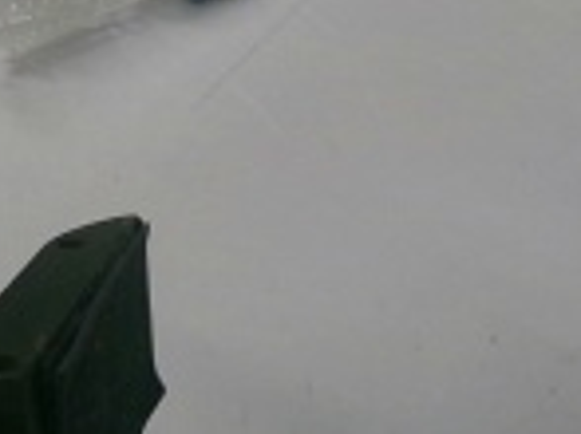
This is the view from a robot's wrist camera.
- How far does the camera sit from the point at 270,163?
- About 0.205 meters
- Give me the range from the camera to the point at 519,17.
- About 0.234 meters
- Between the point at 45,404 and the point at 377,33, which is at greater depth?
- The point at 377,33
